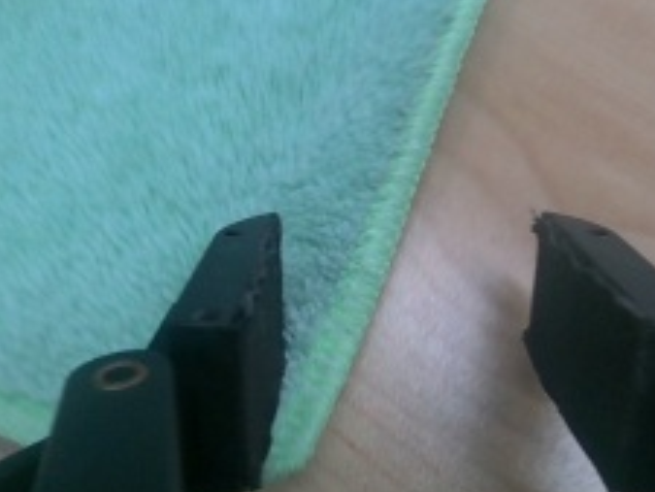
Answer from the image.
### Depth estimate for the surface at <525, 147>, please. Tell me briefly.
That's 128 mm.

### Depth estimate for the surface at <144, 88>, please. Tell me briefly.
That's 128 mm.

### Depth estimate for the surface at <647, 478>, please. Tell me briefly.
That's 69 mm.

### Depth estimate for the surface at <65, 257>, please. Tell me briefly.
That's 111 mm.

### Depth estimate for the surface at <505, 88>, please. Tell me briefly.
That's 134 mm.

